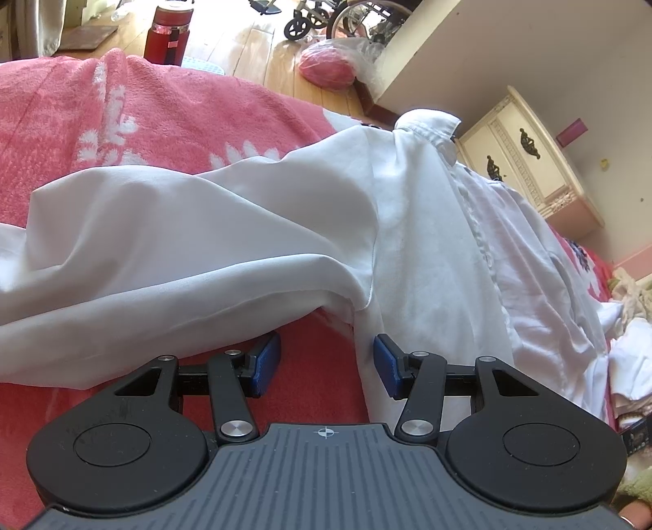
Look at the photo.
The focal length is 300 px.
How far away does the white shirt seen at (253, 228) sit from the point where this was shot?
Answer: about 14.8 cm
Work out whether the pink blanket seen at (135, 118) or the pink bag seen at (326, 69) is the more distant one.
Answer: the pink bag
Is the red bottle seen at (169, 34) nearer to the camera than the cream dresser seen at (537, 162), or the other way round?
Answer: the red bottle
Estimate how far from the lens point (129, 179) is.
Answer: about 10.6 cm
What depth does the camera see point (289, 359) at?
Answer: about 15.4 cm
Which lies at the greater depth: point (451, 343) or point (134, 177)?
Answer: point (451, 343)
how far is it the red bottle seen at (169, 34) to the pink blanket seen at (135, 118)
Answer: about 34.2 cm
